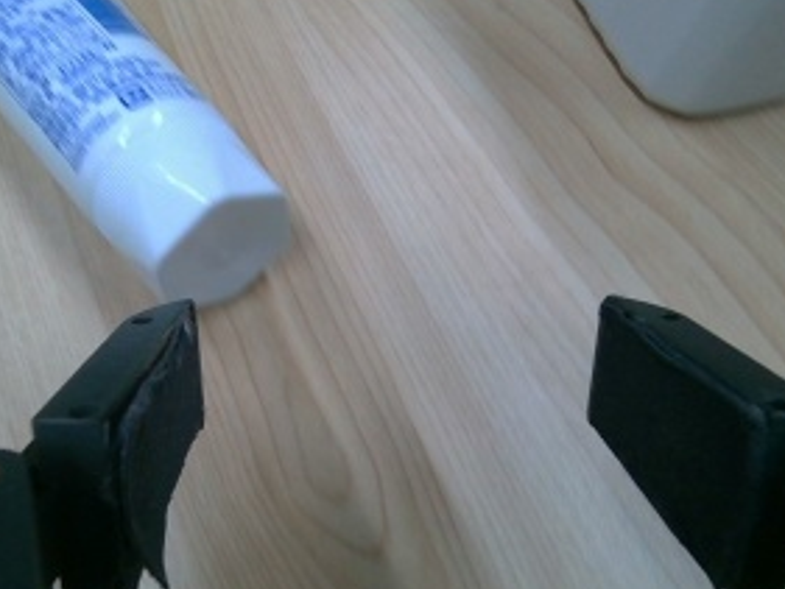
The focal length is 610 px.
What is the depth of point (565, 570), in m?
0.136
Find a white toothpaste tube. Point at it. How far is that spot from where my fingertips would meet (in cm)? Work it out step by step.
Where the fingertips would meet: pixel (393, 328), depth ~ 11.2 cm
White toothpaste tube: pixel (26, 20), depth ~ 14.7 cm
Forward = object depth - fingertip depth = 14.7 - 11.2 = 3.5 cm
Right of the fingertips ~ -8.6 cm
Down from the fingertips ~ -7.3 cm
Total distance = sqrt(forward**2 + right**2 + down**2) = sqrt(3.5**2 + (-8.6)**2 + (-7.3)**2) = 11.8 cm
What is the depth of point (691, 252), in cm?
16.9
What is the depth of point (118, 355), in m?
0.078
